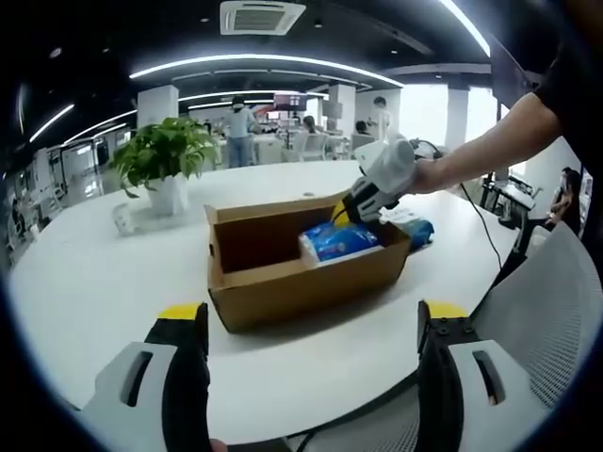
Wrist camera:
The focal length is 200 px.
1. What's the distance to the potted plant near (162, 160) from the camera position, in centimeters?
About 42.9 centimeters.
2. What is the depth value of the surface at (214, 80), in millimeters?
About 4282 millimeters.
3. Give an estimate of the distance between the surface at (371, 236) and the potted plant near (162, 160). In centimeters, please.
About 56.3 centimeters.
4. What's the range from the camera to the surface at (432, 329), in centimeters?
About 7.1 centimeters.
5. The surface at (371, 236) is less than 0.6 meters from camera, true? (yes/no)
Yes.
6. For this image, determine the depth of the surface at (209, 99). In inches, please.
About 202.3 inches.
